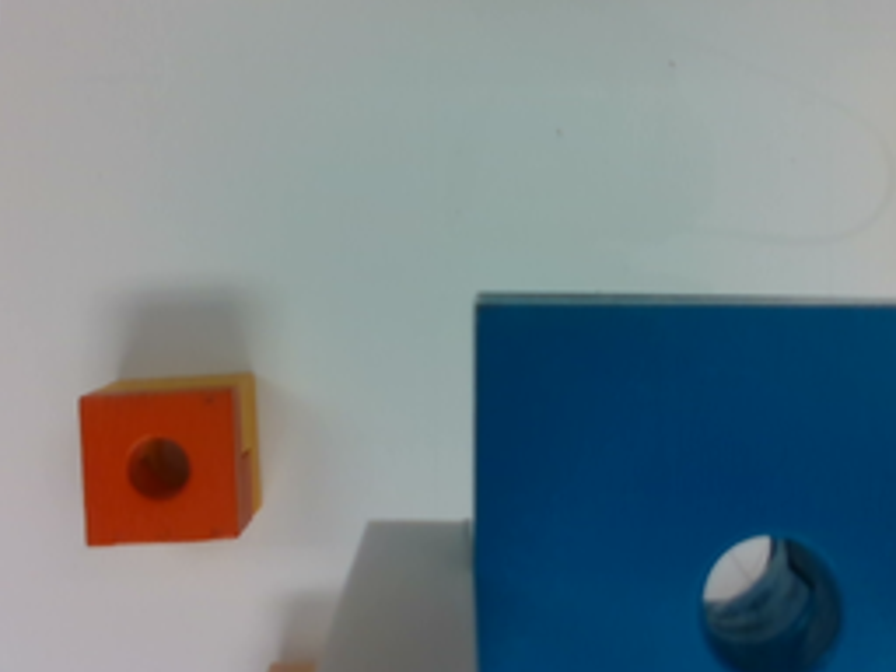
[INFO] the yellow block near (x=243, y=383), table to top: 0.016 meters
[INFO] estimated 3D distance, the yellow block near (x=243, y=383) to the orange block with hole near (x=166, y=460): 0.030 meters
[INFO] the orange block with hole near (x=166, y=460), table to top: 0.030 meters
